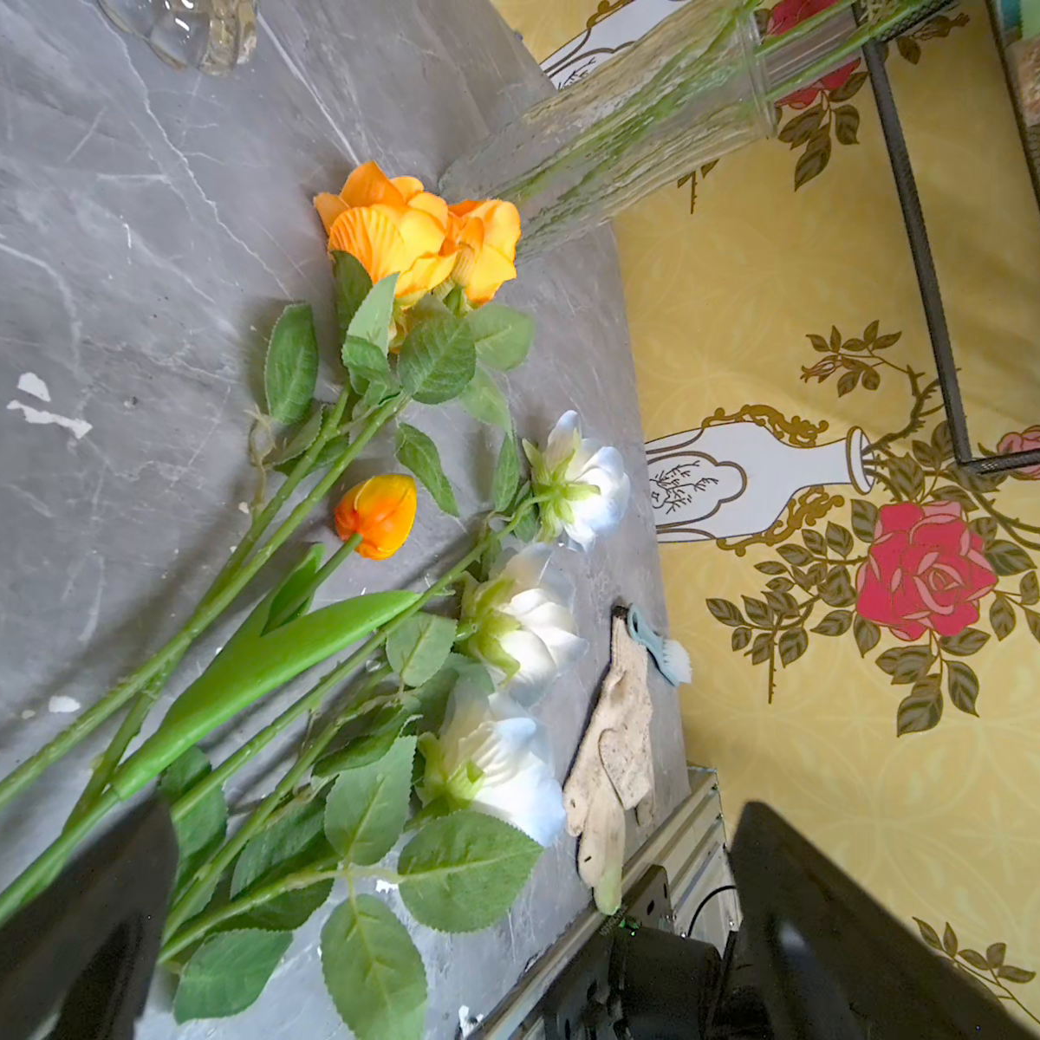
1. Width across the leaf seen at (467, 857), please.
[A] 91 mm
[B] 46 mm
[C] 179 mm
[B] 46 mm
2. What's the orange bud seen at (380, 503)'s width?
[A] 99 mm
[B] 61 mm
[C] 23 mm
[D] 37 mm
[D] 37 mm
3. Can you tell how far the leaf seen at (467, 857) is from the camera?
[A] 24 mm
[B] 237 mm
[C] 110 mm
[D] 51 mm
[B] 237 mm
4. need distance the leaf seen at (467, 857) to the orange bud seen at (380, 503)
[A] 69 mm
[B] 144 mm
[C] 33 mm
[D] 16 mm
[B] 144 mm
